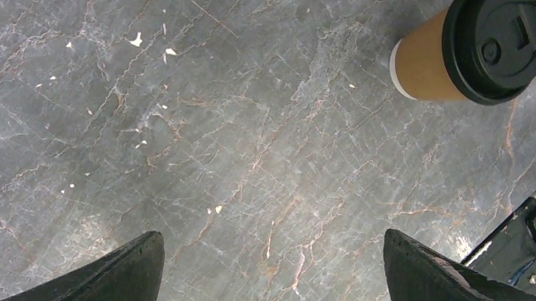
Operator: how far is the black lid off the gripper centerline, left or right, in inches?
Robot: Right: 6.2 in.
Operator: What is the forward (approach-axis) distance from the jaw tips to the black lid, in inches?
Robot: 6.8 in.
